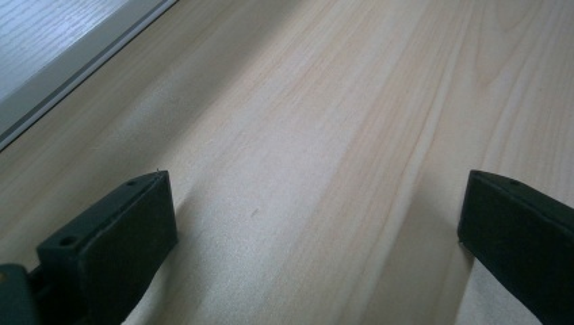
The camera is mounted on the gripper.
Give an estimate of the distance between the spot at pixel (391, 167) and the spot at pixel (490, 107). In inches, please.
2 in.
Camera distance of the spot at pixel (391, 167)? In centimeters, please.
11 cm.
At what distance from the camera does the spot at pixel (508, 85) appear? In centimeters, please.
13 cm.
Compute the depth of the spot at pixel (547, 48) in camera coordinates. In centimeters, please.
14 cm.
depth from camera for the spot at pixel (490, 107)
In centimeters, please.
12 cm.
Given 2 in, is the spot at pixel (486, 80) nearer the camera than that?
No.
